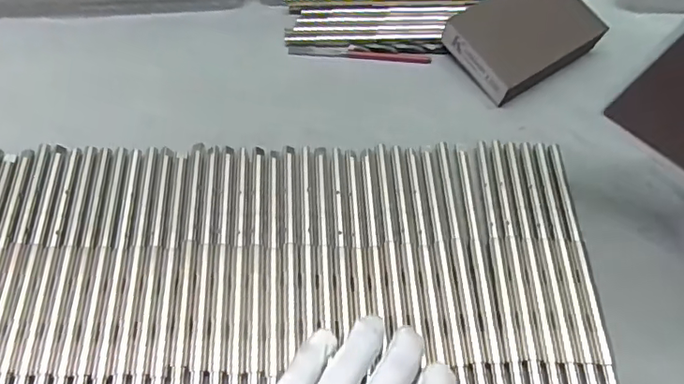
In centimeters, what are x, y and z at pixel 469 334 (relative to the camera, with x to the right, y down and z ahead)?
(7.1, 7.9, 30.0)

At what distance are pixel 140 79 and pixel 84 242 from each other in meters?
0.127

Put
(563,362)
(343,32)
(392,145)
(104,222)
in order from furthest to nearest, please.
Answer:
(343,32), (392,145), (104,222), (563,362)

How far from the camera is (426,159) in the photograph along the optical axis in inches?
14.16

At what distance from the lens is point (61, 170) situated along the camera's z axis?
0.348 metres

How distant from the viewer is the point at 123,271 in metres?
0.315

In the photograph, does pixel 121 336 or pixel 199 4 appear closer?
pixel 121 336

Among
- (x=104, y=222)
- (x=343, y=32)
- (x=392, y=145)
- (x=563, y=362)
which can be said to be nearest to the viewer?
(x=563, y=362)

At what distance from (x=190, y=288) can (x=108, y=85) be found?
0.552 feet

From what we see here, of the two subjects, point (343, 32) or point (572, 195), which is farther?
point (343, 32)

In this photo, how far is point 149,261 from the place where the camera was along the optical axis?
12.50 inches

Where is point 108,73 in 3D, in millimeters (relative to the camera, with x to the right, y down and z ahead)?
(-167, -85, 388)

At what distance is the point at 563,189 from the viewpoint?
34.8 centimetres

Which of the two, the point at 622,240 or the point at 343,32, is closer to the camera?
the point at 622,240

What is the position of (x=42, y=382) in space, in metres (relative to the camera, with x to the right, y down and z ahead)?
(-0.156, 0.099, 0.283)

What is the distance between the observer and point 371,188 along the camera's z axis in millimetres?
347

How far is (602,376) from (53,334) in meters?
0.296

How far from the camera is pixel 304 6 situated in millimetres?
424

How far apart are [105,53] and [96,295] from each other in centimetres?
18.6

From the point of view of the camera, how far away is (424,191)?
34.7 cm

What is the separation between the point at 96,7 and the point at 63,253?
0.202 metres

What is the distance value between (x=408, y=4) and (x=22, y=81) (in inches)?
11.39

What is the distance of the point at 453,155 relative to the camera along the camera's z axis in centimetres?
36.2
